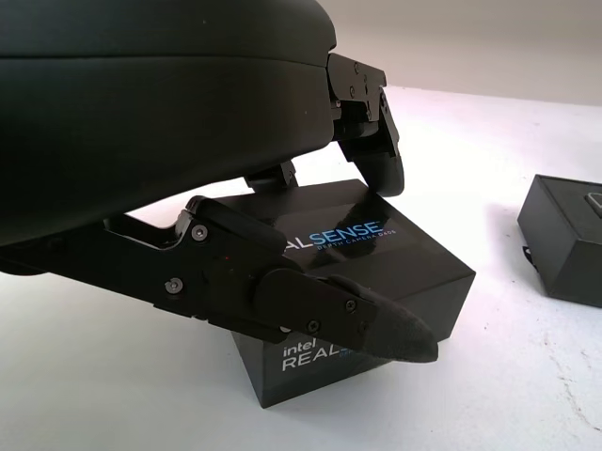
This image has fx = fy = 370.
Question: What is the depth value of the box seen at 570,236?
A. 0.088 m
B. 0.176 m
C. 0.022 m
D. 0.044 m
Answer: B. 0.176 m

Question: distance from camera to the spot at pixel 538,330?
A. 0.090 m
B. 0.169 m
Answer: B. 0.169 m

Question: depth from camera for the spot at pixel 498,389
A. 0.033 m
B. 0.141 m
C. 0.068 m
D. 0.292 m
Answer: B. 0.141 m

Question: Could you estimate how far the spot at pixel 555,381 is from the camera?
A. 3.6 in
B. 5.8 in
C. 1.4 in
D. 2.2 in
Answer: B. 5.8 in

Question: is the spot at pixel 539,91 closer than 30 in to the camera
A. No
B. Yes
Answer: B. Yes

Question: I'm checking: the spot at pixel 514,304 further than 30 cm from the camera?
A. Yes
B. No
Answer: B. No

